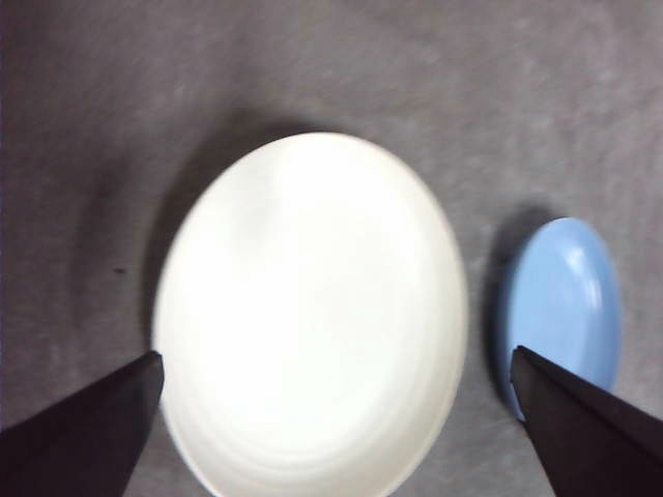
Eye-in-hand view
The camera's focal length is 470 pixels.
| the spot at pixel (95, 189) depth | 7.9 in. |
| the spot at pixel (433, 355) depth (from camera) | 12.8 in. |
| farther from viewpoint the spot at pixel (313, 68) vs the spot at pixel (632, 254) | The spot at pixel (632, 254). |
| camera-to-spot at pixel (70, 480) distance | 3.4 in. |
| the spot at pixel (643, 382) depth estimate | 22.6 in. |
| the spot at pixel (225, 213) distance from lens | 8.9 in. |
